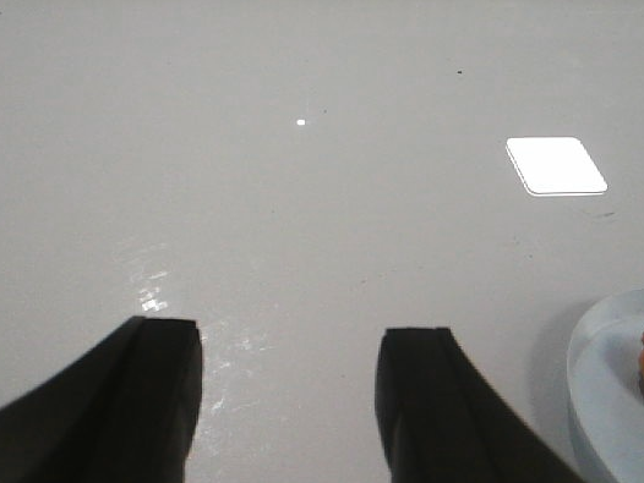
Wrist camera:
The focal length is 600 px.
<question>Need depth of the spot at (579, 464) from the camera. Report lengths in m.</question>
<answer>0.361</answer>
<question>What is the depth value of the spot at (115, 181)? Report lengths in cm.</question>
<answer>48.5</answer>
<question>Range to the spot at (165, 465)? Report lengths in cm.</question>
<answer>8.6</answer>
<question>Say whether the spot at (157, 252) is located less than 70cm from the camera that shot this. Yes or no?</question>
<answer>yes</answer>
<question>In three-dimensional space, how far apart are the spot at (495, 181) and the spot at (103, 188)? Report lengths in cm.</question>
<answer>32.9</answer>
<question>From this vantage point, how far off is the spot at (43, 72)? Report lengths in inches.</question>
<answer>22.8</answer>
